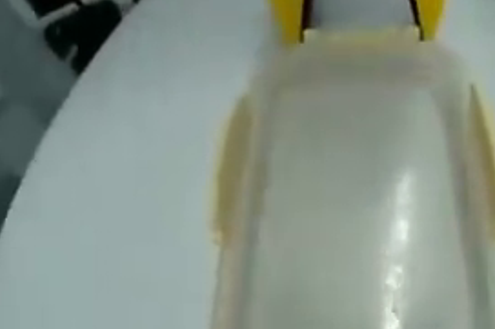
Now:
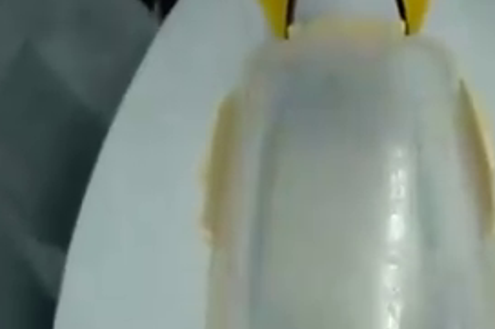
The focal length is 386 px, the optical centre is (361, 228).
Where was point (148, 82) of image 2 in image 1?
[40, 175]
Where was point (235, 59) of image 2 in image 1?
[146, 140]
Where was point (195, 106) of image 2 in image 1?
[83, 225]
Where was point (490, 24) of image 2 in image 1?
out of view
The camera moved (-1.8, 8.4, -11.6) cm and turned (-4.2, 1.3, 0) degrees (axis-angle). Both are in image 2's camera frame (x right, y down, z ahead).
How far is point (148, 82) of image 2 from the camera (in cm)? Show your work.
Match in image 1: (40, 175)
Lens distortion: too large to triangulate
Estimated depth ≈ 28.8 cm
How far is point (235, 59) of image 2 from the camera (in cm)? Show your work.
Match in image 1: (146, 140)
Lens distortion: too large to triangulate
Estimated depth ≈ 30.1 cm
